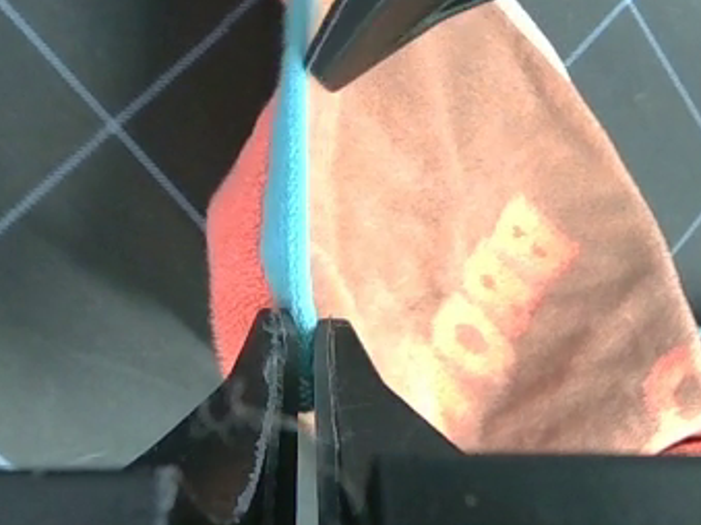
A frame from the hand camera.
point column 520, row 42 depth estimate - 13.0 in.
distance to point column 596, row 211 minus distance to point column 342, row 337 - 8.9 in.
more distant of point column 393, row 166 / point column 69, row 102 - Point column 393, row 166.
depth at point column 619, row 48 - 14.5 in.
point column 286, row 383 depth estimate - 4.2 in.
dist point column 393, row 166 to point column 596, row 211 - 3.8 in.
